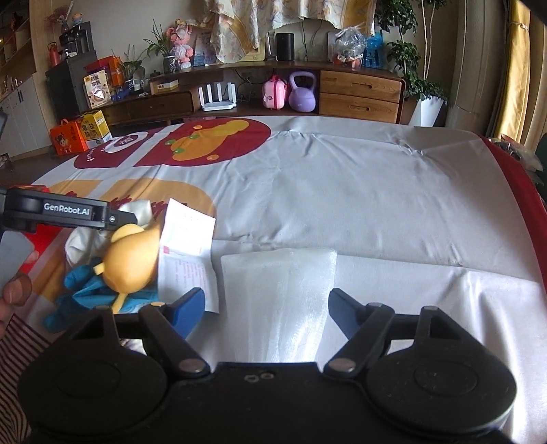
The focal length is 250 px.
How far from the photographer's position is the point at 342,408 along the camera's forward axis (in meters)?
0.043

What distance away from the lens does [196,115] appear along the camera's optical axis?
1613mm

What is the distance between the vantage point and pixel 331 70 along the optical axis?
1.248m

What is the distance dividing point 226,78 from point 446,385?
1.943 meters

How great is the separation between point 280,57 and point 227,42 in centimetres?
39.1

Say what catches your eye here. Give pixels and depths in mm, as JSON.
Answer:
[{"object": "paper slip", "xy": [186, 246], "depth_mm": 208}, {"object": "plush toy", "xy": [130, 263], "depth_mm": 166}, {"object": "white foam sheet", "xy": [278, 294], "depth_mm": 196}]

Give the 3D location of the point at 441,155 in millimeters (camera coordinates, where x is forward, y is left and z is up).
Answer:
(348, -297, 133)

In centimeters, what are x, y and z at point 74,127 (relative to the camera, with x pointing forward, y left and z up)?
(161.5, 170.1, 92.6)

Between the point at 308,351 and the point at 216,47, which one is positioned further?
the point at 216,47

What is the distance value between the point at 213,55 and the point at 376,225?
6.149ft

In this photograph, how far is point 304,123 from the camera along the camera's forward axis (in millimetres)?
468

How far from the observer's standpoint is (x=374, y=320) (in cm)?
7.9

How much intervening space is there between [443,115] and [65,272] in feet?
6.537

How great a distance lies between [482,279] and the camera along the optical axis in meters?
0.182

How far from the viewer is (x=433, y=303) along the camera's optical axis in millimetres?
177

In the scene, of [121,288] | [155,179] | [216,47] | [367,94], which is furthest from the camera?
[216,47]

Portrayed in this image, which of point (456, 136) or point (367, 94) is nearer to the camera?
point (456, 136)

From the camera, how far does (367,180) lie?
0.319 metres
